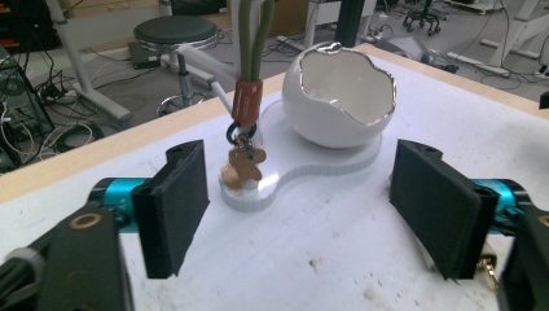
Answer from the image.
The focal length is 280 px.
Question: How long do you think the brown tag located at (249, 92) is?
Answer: About 3.8 cm.

